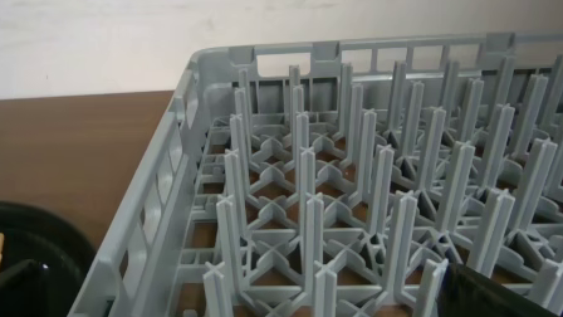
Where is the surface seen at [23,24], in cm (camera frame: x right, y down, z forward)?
(-38.0, -19.6, 55.2)

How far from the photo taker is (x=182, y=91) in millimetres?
362

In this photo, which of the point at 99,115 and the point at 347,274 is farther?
the point at 99,115

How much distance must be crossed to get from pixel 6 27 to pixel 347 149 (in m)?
0.523

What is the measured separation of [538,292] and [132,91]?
1.862 feet

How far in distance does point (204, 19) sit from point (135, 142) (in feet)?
0.682

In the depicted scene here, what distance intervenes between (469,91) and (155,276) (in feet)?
1.080

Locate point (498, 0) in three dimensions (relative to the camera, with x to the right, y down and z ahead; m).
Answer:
(0.299, -0.219, 0.580)

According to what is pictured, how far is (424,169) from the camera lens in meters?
0.372

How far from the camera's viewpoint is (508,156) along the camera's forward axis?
1.351ft

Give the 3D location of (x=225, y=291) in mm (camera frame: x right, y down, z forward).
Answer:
(-28, 66, 206)

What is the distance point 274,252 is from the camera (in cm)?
30.4

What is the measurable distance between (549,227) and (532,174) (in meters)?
0.057

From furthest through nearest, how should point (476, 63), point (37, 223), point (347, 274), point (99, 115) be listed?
point (99, 115) > point (476, 63) > point (37, 223) > point (347, 274)

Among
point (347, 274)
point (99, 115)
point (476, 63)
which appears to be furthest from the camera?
point (99, 115)

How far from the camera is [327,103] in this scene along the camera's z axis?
492mm

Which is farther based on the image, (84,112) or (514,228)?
(84,112)

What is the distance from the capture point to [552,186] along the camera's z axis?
0.374 m

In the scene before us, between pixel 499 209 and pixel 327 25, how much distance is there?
1.319 feet

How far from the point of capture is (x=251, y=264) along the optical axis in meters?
0.312

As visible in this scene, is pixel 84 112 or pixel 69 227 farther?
pixel 84 112

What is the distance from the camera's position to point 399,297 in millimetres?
285

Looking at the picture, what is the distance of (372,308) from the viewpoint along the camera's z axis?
0.901 ft
